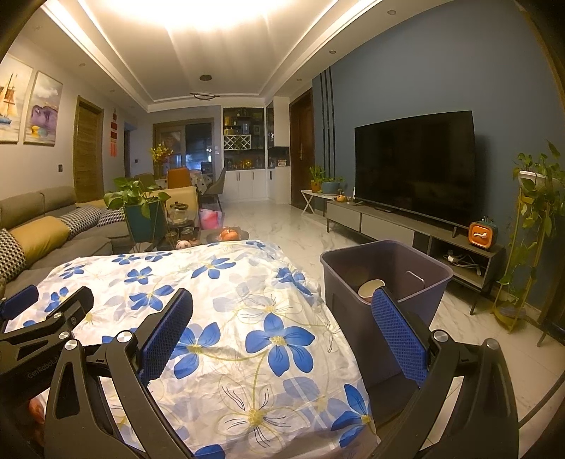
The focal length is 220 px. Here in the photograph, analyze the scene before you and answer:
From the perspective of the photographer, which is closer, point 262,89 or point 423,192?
point 423,192

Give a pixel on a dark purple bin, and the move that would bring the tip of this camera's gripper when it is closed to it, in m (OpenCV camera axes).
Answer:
[388, 268], offset (0.282, 0.061, 0.398)

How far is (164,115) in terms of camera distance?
4.165 meters

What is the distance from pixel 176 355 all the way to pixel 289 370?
0.156 metres

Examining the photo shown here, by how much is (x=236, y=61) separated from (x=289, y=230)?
2.906 m

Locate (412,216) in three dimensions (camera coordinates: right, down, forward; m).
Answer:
(1.177, -0.134, 1.717)

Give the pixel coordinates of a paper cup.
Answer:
(369, 288)

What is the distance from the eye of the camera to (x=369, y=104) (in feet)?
6.781

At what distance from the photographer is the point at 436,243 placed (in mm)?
1244

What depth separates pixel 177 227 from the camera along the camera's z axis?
112.5 centimetres

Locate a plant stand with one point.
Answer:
(510, 316)

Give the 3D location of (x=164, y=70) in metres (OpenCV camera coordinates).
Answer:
(-1.971, -2.708, 2.524)

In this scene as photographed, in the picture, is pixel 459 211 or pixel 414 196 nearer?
pixel 459 211

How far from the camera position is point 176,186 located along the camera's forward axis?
300.2cm

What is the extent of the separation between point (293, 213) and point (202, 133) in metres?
3.046

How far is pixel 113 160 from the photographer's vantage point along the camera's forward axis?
3071 mm

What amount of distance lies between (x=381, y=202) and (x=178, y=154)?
4.602 meters

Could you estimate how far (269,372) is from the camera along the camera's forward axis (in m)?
0.229

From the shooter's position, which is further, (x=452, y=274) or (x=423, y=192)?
(x=423, y=192)

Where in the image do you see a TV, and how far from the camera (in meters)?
(417, 165), 1.505 meters

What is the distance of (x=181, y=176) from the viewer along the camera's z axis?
303.9cm
